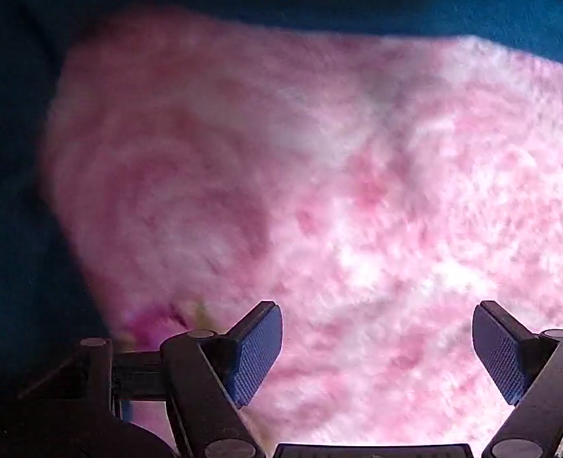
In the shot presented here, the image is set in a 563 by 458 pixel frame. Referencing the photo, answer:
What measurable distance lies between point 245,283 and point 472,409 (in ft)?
0.44

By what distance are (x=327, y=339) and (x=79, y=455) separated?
18.6 centimetres

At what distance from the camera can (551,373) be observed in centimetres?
7.3

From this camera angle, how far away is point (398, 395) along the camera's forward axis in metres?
0.23

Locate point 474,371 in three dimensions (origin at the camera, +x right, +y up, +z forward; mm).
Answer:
(98, -76, 233)

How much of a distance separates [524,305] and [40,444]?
0.807 feet

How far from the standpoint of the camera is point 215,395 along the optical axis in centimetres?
7.7

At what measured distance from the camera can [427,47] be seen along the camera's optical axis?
0.27 m

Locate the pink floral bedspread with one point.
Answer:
(375, 186)

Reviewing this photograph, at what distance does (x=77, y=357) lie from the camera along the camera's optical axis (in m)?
0.09

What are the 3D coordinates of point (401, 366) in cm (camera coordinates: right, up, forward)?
(5.8, -7.0, 23.3)

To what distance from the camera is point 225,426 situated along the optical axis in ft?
0.23

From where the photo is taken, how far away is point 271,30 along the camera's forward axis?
10.30 inches

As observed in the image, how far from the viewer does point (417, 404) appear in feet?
0.75

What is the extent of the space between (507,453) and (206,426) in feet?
0.14
